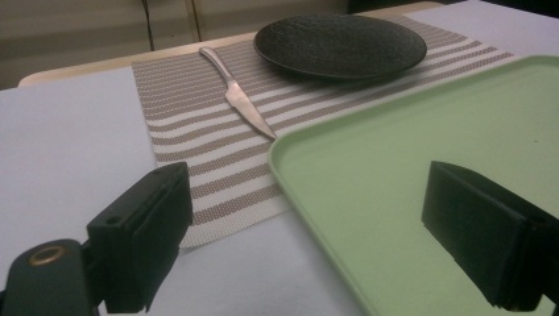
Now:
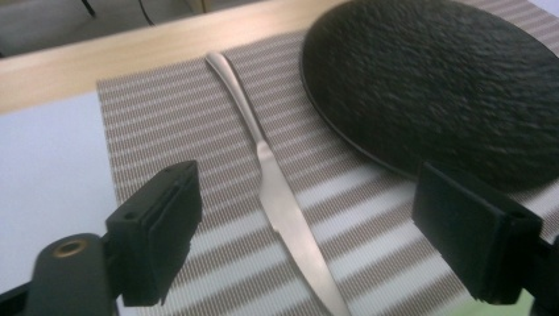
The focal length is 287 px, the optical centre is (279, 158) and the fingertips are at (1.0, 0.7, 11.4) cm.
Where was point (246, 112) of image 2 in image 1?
[222, 69]
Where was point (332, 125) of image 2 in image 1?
[276, 62]
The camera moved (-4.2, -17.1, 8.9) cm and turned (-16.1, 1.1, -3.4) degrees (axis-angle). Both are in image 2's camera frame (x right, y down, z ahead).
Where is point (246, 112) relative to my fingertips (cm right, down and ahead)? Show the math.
Match in image 1: (222, 69)
Lens distortion: small
Without the rotation = (222, 69) rotated by (16.1, -1.1, 3.4) degrees = (216, -36)
Disparity in y = -36 - 112 = -148 px
Pixels from centre = -36 - 158 = -194 px
Depth = (focal length * move down - pixels from centre * move ahead) / disparity = (287 * (-17.1) - (-194) * 8.9) / (-148) = (-4907.7 - (-1726.6)) / (-148) = -3181.1 / (-148) = 21.5 cm
Right of the camera = (x - centre x) * depth / focal length = (246 - 279) * 21.5 / 287 = -2.5 cm
Down from the camera = (y - centre y) * depth / focal length = (112 - 158) * 21.5 / 287 = -3.4 cm
From the fingertips = (right, down, depth) - fingertips = (-2.5, -3.4, 21.5) - (1.0, 0.7, 11.4) = (-3.5, -4.1, 10.1) cm
Would closing now pinch that exact spot? no
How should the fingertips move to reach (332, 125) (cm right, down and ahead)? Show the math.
Match in image 1: (276, 62)
Lens distortion: small
Without the rotation = (276, 62) rotated by (16.1, -1.1, 3.4) degrees = (279, -40)
Disparity in y = -40 - 125 = -165 px
Pixels from centre = -40 - 158 = -198 px
Depth = (focal length * move down - pixels from centre * move ahead) / disparity = (287 * (-17.1) - (-198) * 8.9) / (-165) = (-4907.7 - (-1762.2)) / (-165) = -3145.5 / (-165) = 19.1 cm
Right of the camera = (x - centre x) * depth / focal length = (332 - 279) * 19.1 / 287 = 3.5 cm
Down from the camera = (y - centre y) * depth / focal length = (125 - 158) * 19.1 / 287 = -2.2 cm
From the fingertips = (right, down, depth) - fingertips = (3.5, -2.2, 19.1) - (1.0, 0.7, 11.4) = (2.5, -2.9, 7.7) cm
Would closing now pinch that exact spot? no
